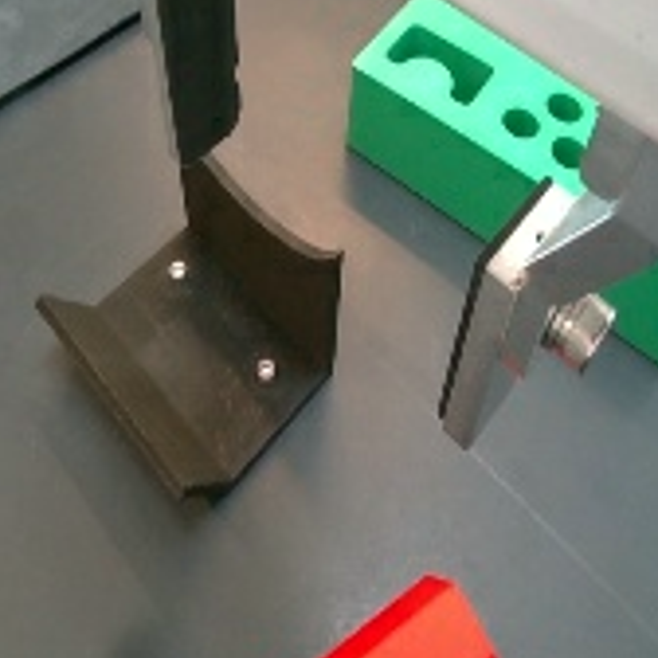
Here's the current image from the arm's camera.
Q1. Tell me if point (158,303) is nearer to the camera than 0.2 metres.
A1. Nope.

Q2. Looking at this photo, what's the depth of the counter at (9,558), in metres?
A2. Approx. 0.284 metres.

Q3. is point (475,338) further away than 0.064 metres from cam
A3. Yep.

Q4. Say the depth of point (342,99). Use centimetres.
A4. Approx. 45.7 centimetres.

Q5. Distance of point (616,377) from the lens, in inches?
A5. Approx. 13.9 inches.

